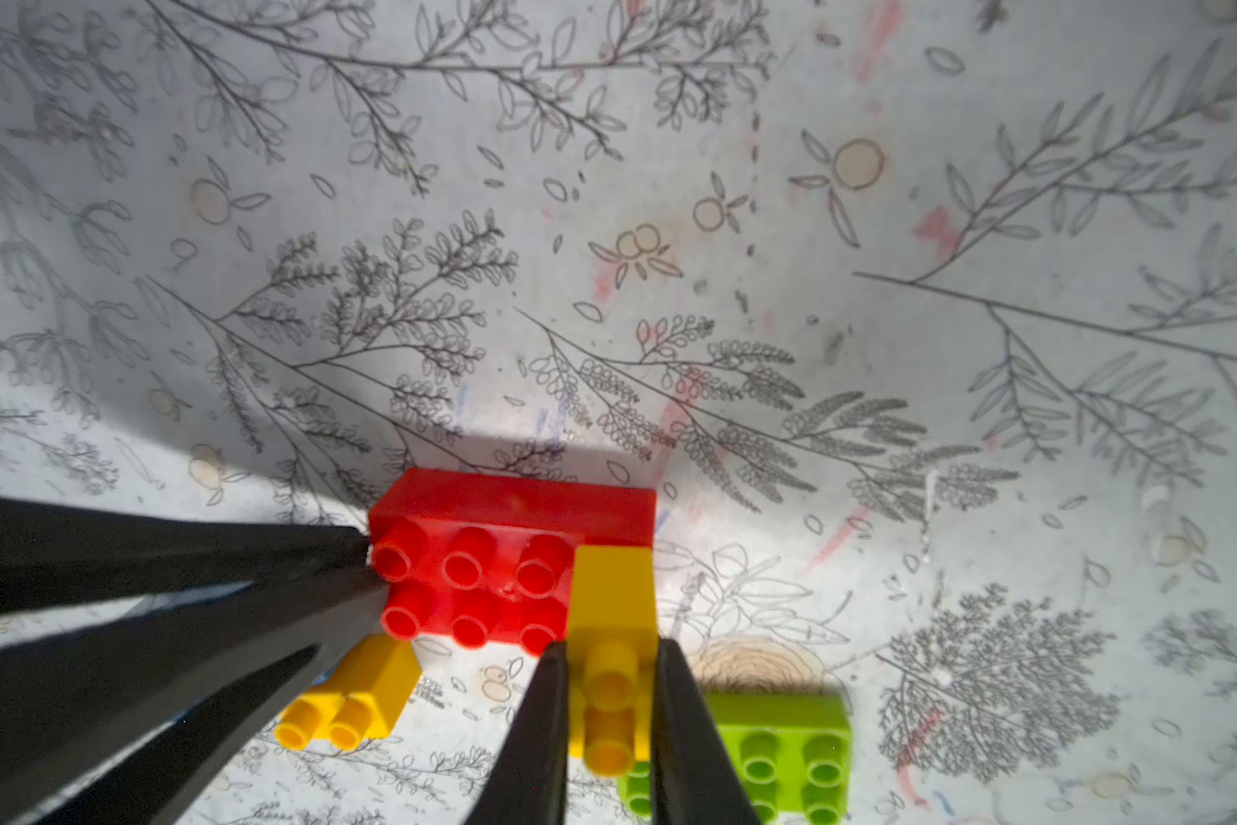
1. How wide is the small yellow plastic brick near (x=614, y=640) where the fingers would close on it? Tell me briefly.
15 millimeters or so.
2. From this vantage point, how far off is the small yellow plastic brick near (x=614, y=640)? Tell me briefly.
83 millimeters, roughly.
